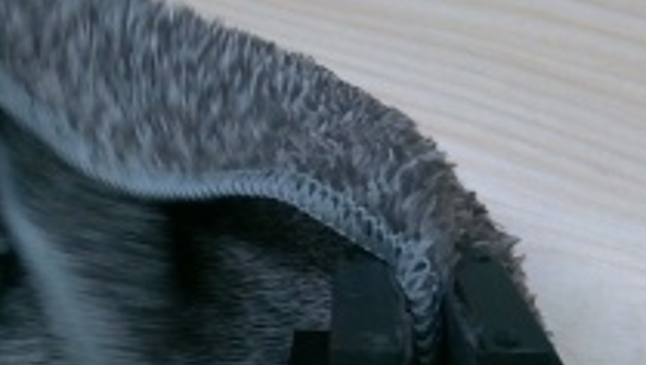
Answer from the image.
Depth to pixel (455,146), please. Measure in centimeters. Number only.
22.4
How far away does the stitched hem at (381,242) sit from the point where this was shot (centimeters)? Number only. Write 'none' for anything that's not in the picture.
10.1
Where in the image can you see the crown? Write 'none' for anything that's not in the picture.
none
